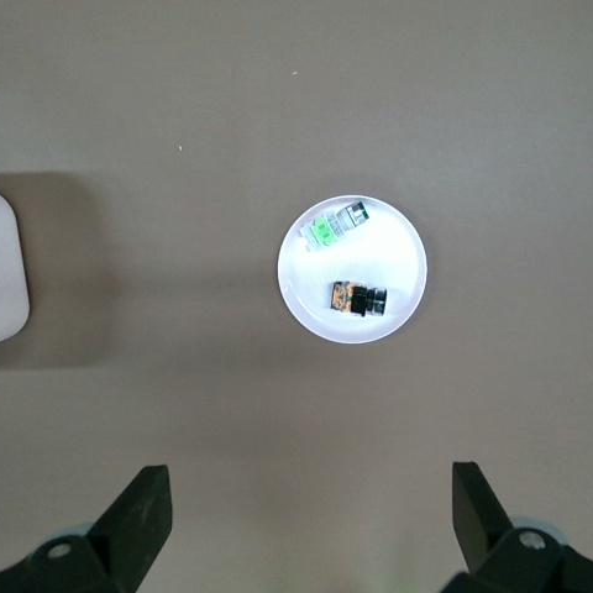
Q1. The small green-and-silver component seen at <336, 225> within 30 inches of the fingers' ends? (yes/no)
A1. yes

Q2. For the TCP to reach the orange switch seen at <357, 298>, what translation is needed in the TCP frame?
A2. 1.3 inches right; 0.4 inches up; 17.2 inches forward

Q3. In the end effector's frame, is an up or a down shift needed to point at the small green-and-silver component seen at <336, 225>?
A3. up

